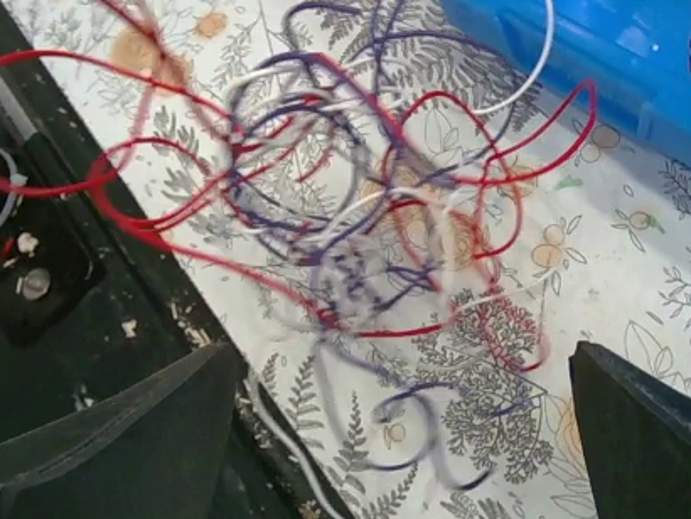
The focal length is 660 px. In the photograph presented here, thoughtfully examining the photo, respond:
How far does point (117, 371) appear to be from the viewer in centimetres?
37.0

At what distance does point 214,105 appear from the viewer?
1.283 feet

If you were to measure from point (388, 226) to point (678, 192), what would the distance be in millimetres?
132

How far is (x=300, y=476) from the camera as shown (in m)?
0.308

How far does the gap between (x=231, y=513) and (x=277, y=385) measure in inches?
2.52

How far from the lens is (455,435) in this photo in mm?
280

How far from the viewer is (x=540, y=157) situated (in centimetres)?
30.0

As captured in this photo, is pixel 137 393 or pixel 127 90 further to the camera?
pixel 127 90

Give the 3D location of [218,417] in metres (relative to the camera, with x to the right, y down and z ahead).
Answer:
(-0.026, 0.033, 0.139)

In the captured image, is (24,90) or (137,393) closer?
(137,393)

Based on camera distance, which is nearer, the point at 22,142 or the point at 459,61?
the point at 459,61

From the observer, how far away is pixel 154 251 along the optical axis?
38.3cm

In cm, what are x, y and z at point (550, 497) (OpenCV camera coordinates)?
(8.2, 9.6, 25.7)

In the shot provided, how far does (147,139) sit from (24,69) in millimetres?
136

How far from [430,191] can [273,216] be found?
0.280 feet

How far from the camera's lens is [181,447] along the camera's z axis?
117 millimetres

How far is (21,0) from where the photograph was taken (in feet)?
1.628

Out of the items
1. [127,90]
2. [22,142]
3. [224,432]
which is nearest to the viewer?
[224,432]

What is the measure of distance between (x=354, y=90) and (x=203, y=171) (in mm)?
97

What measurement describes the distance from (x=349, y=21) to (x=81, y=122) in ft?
0.611

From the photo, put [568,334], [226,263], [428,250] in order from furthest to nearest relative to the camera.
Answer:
[226,263], [428,250], [568,334]

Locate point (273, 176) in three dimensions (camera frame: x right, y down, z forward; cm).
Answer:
(-3.7, -4.4, 35.9)

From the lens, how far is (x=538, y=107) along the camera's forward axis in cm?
30.8
